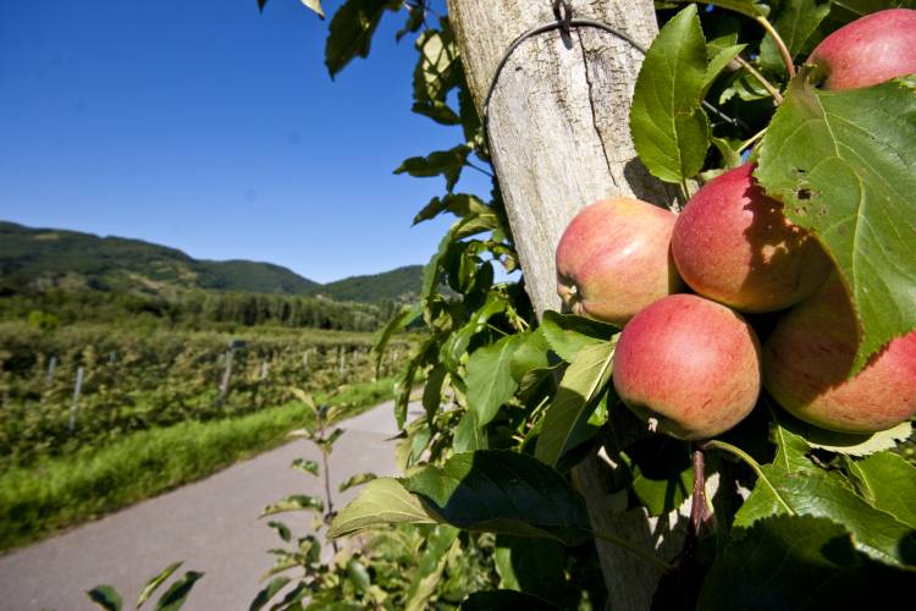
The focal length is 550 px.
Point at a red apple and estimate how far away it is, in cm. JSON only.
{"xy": [745, 247], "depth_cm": 22.9}
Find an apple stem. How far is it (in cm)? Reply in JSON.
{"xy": [778, 44], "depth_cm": 28.2}
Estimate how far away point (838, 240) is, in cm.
18.9
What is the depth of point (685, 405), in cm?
23.8
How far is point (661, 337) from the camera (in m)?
0.242
